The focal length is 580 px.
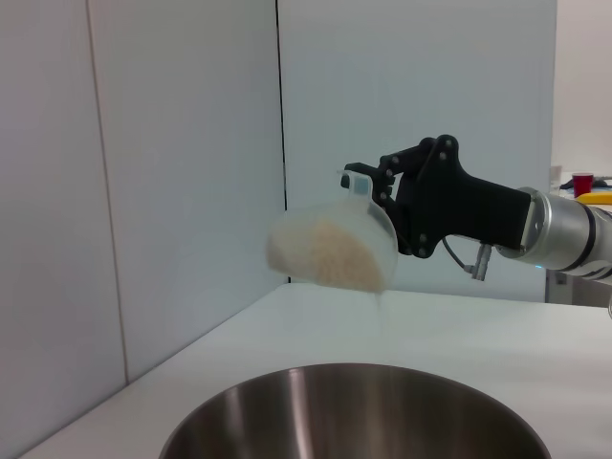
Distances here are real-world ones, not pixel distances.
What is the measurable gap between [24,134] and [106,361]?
0.24 metres

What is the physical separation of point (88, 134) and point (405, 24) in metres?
0.49

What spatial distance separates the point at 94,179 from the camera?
0.56 m

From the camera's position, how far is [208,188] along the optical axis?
2.453 feet

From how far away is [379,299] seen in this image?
2.871 ft

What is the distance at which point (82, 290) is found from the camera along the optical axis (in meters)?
0.56

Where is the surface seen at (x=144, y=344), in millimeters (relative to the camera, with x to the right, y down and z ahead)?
(-172, 126, 652)

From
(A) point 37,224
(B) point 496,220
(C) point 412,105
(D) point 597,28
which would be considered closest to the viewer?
(B) point 496,220

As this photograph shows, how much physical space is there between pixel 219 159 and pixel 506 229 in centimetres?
44.2

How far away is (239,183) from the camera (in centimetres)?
81.9

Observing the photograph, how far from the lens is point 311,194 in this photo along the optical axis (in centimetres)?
94.4

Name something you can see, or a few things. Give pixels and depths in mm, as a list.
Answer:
- red cup [580, 181]: 1985 mm

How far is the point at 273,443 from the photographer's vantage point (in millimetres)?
400

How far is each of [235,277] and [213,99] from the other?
0.818 feet

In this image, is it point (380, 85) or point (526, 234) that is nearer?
point (526, 234)

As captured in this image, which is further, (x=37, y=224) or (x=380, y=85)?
(x=380, y=85)

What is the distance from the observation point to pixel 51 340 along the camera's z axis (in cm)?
53.0

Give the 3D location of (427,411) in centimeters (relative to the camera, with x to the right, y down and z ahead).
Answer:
(8.7, 12.2, 39.6)
